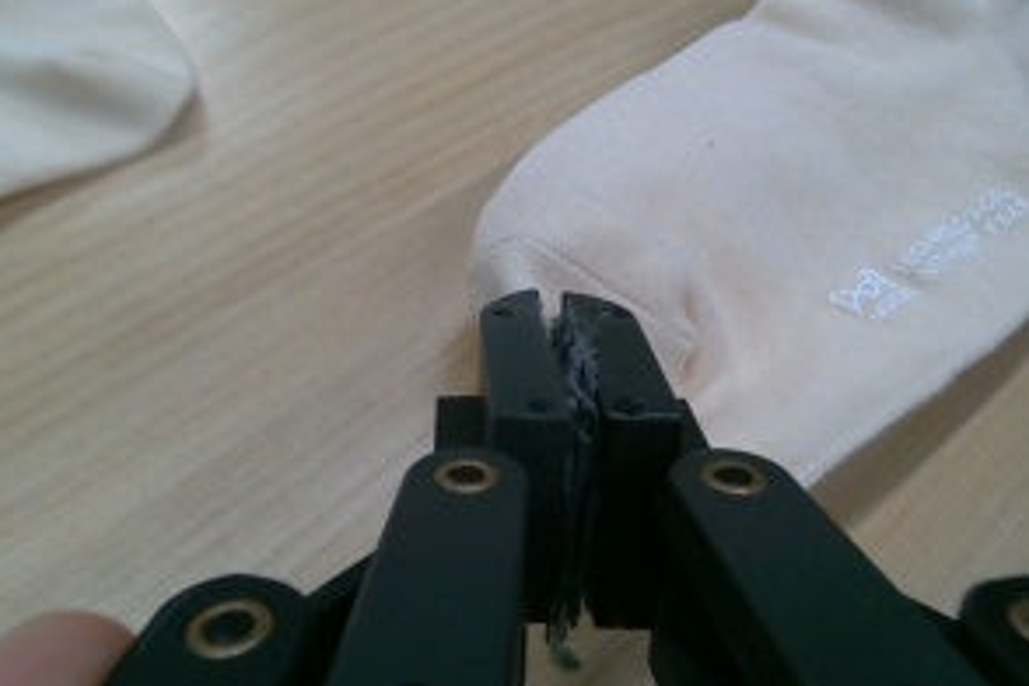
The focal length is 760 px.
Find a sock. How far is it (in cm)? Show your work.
Position in the image: (838, 190)
Edges: (735, 23), (981, 351)
Size in the image = √((981 - 735)² + (351 - 23)²) = 410 px
Physical size ≈ 8.6 cm
Depth = focal length × physical size / size in the image = 760 × 8.6 / 410 = 15.9 cm
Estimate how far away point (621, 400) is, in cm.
8.1
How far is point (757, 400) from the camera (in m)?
0.12
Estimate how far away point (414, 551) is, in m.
0.06
